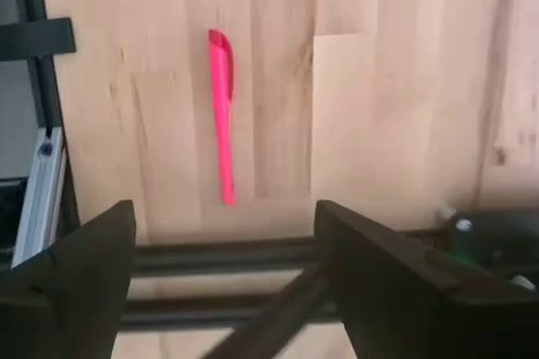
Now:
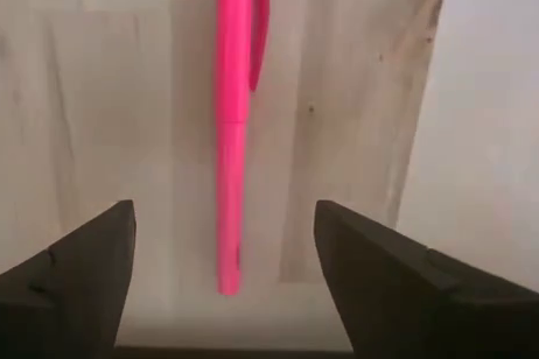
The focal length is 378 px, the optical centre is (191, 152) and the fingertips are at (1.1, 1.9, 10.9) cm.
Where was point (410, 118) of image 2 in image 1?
[307, 108]
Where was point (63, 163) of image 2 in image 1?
[141, 144]
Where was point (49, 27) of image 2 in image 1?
[134, 80]
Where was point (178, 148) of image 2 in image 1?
[197, 134]
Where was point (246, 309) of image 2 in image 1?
[240, 215]
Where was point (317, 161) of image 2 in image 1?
[266, 133]
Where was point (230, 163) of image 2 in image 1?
[224, 137]
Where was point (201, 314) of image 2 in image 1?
[216, 219]
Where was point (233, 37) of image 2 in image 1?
[219, 79]
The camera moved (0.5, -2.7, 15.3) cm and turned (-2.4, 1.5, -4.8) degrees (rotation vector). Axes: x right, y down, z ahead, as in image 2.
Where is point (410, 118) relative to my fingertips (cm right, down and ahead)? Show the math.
Same point in image 1: (307, 108)
Lens distortion: small
Corrected for the turn = (307, 108) rotated by (2.4, -1.5, 4.8) degrees = (301, 102)
Parallax in x = 301 − 410 = -109 px
Pixels from centre = 301 − 191 = 110 px
Depth = (focal length × move right − pixels from centre × move ahead) / parallax = (378 × 0.5 − 110 × 15.3) / (-109) = (189 − 1683) / (-109) = -1494 / (-109) = 13.7 cm
Right of the camera = (x − centre x) × depth / focal length = (410 − 191) × 13.7 / 378 = 7.9 cm
Down from the camera = (y − centre y) × depth / focal length = (118 − 152) × 13.7 / 378 = -1.2 cm
From the fingertips = (right, down, depth) − fingertips = (7.9, -1.2, 13.7) − (1.1, 1.9, 10.9) = (6.8, -3.1, 2.8) cm
Would closing now pinch that exact spot? no
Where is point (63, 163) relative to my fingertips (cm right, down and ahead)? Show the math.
Same point in image 1: (141, 144)
Lens distortion: small
Corrected for the turn = (141, 144) rotated by (2.4, -1.5, 4.8) degrees = (132, 123)
Parallax in x = 132 − 63 = 69 px
Pixels from centre = 132 − 191 = -59 px
Depth = (focal length × move right − pixels from centre × move ahead) / parallax = (378 × 0.5 − (-59) × 15.3) / 69 = (189 − (-902.7)) / 69 = 1091.7 / 69 = 15.8 cm
Right of the camera = (x − centre x) × depth / focal length = (63 − 191) × 15.8 / 378 = -5.4 cm
Down from the camera = (y − centre y) × depth / focal length = (163 − 152) × 15.8 / 378 = 0.5 cm
From the fingertips = (right, down, depth) − fingertips = (-5.4, 0.5, 15.8) − (1.1, 1.9, 10.9) = (-6.5, -1.4, 4.9) cm
Would closing now pinch that exact spot? no
